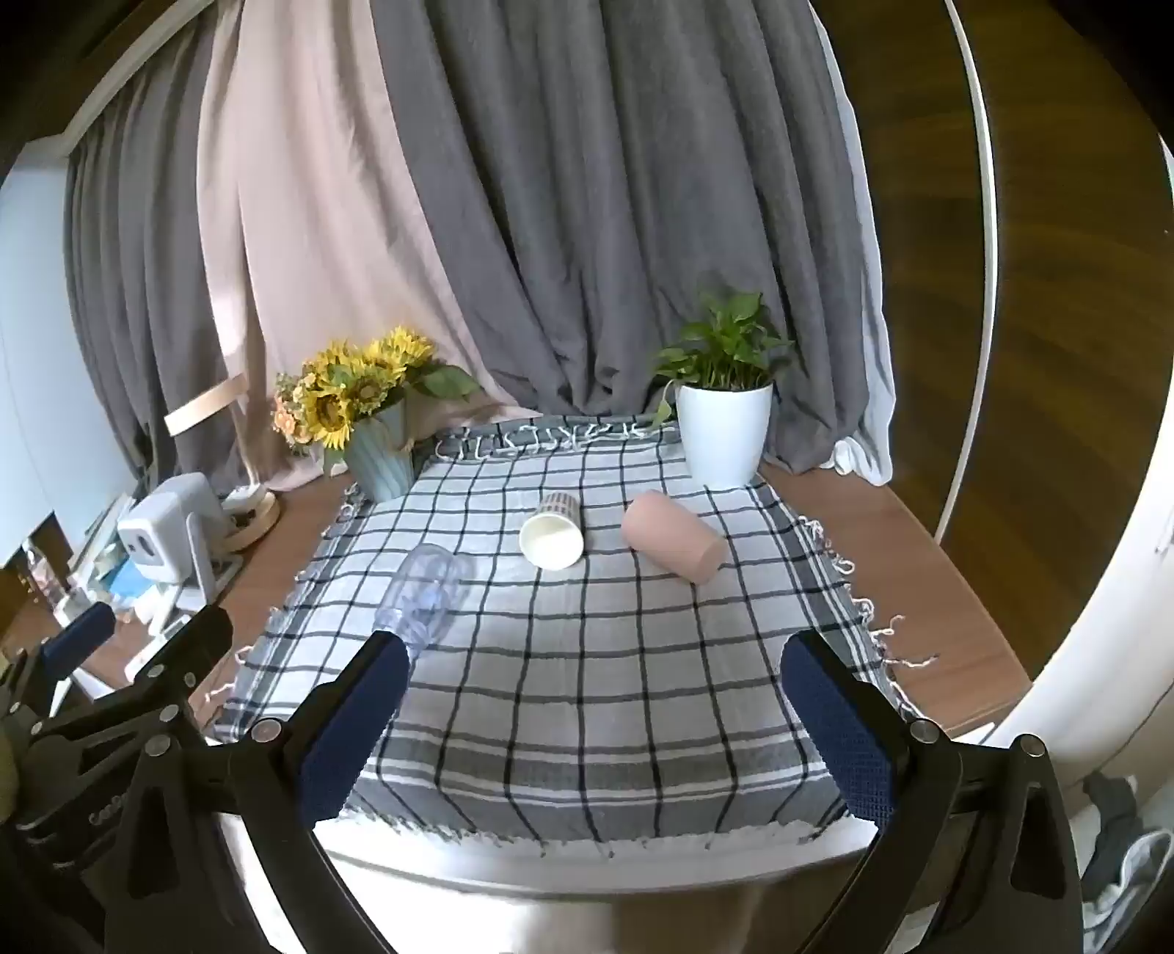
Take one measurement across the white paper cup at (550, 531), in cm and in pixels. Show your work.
True size ~ 7.1 cm
Edges: (519, 535), (581, 528)
Size in the image = sqrt((581 - 519)**2 + (535 - 528)**2) = 62 px
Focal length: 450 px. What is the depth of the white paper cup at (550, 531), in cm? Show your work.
Distance from the camera = focal length * true size / size in the image = 450 * 7.1 / 62 = 51.5 cm
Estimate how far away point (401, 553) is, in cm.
57.5
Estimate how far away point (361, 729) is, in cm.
8.0
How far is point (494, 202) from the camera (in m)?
0.572
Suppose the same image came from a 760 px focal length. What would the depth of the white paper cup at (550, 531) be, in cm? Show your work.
Distance from the camera = focal length * true size / size in the image = 760 * 7.1 / 62 = 87.0 cm
